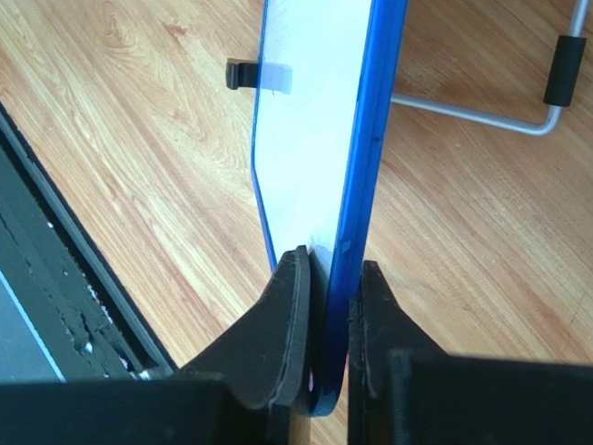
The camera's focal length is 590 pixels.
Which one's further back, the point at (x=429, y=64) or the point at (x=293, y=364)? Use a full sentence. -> Ranking the point at (x=429, y=64) and the point at (x=293, y=364) by depth, the farther comes out as the point at (x=429, y=64).
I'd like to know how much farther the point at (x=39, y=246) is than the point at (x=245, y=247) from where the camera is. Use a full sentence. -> From the camera, the point at (x=39, y=246) is more distant than the point at (x=245, y=247) by 17.7 cm.
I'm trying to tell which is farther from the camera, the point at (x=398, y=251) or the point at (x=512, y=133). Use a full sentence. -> Between the point at (x=398, y=251) and the point at (x=512, y=133), the greater distance from the camera belongs to the point at (x=398, y=251).
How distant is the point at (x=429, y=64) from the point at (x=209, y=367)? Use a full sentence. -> The distance of the point at (x=209, y=367) from the point at (x=429, y=64) is about 21.7 cm.
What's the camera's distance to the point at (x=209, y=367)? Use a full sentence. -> The camera is separated from the point at (x=209, y=367) by 8.1 cm.
